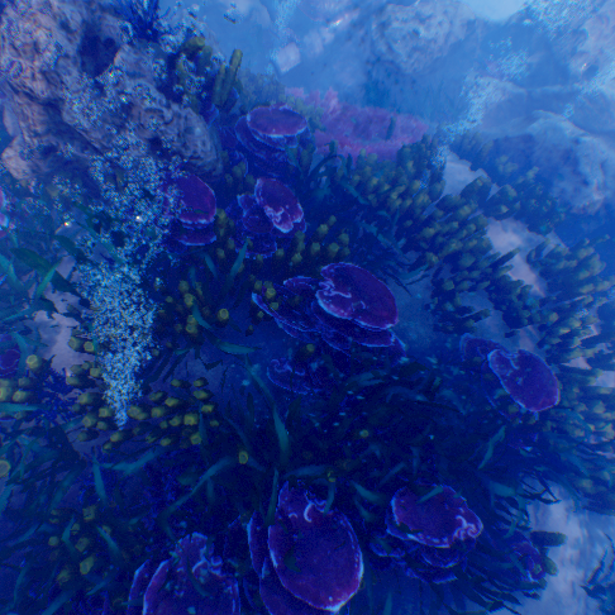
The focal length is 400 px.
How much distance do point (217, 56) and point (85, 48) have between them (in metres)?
2.58

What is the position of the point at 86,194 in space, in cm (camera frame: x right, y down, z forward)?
(-338, -170, 600)

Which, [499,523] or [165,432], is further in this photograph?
[499,523]

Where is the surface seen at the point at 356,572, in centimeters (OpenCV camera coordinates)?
(48, 267, 396)

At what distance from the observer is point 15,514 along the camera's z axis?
162 inches

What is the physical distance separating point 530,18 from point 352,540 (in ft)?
49.5

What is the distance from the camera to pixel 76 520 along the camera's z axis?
13.0 ft

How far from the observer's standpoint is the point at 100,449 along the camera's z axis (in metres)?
4.47

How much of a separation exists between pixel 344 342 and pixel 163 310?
7.34 feet

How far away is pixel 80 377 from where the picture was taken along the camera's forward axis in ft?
14.7

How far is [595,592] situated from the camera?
6.33 metres

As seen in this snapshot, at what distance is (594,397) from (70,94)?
29.1 ft

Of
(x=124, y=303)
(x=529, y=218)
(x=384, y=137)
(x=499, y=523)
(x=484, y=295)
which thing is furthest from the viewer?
(x=384, y=137)

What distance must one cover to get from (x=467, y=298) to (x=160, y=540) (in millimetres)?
5988

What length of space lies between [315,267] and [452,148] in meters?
7.02

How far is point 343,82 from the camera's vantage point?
1344cm

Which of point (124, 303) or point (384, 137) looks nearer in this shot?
point (124, 303)

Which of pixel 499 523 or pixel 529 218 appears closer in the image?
pixel 499 523

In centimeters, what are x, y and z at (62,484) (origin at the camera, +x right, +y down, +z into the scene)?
(-257, 186, 392)

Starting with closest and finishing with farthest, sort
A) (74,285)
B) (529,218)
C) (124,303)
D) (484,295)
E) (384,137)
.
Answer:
1. (74,285)
2. (124,303)
3. (484,295)
4. (529,218)
5. (384,137)

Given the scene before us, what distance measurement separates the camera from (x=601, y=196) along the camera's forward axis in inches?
379

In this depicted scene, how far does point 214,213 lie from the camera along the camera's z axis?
499cm

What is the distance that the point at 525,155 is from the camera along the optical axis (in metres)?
10.1
